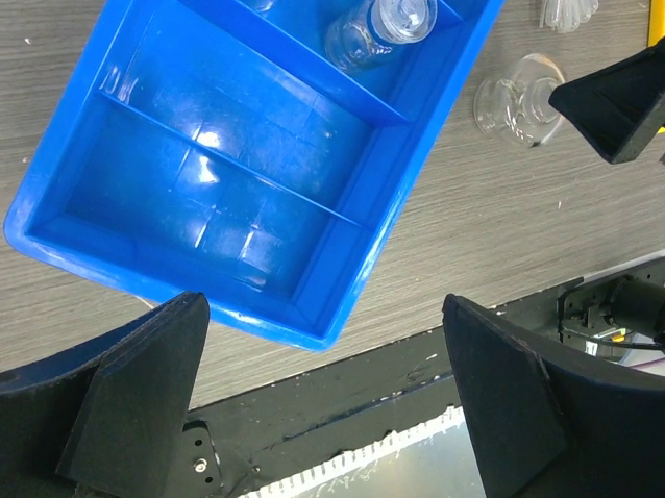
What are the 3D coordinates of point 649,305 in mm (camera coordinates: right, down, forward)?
(361, 65, 459)

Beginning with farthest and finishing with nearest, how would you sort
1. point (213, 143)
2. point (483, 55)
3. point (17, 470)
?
point (483, 55) → point (213, 143) → point (17, 470)

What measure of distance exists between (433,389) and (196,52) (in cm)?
38.3

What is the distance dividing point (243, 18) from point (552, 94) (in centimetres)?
21.8

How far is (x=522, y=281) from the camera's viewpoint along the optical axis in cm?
45.5

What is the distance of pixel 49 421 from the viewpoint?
6.5cm

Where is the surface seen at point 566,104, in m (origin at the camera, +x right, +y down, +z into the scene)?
(0.162, -0.100, 0.281)

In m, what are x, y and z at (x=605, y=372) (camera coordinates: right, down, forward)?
(0.051, 0.023, 0.075)

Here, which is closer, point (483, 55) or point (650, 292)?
point (483, 55)

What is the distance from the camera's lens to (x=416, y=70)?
12.43 inches

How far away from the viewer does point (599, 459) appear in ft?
0.212

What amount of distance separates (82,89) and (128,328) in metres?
0.151

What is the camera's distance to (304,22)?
30.6 cm

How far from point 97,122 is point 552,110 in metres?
0.340

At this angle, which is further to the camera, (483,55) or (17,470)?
(483,55)

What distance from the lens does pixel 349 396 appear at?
0.400 meters

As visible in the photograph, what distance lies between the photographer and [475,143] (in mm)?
392

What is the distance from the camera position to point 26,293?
0.279 m

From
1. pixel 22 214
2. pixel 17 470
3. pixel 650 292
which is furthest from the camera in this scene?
pixel 650 292

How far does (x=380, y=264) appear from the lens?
38.1cm

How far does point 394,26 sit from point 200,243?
20.0 cm

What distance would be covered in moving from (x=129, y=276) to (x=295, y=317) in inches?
4.67

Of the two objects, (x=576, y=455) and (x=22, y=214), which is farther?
(x=22, y=214)
